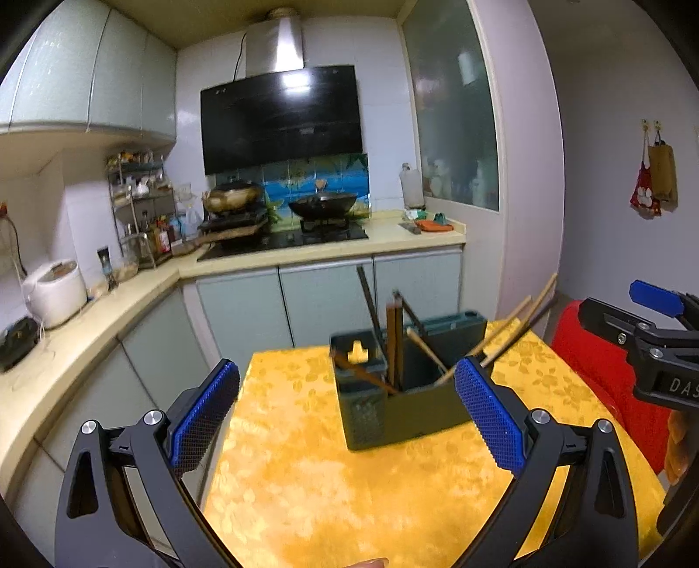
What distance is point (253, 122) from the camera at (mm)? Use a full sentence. The distance from the camera to point (253, 122) is 1116 mm.
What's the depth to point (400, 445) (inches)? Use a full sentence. In this image, the depth of point (400, 445) is roughly 13.2 in.
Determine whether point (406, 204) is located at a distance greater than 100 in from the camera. No
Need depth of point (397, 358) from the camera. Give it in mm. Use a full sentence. The distance between the lens and point (397, 358) is 259 mm.
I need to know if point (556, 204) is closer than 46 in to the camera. Yes
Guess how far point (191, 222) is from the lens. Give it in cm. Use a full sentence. The camera sees point (191, 222) at a depth of 128.3 cm.
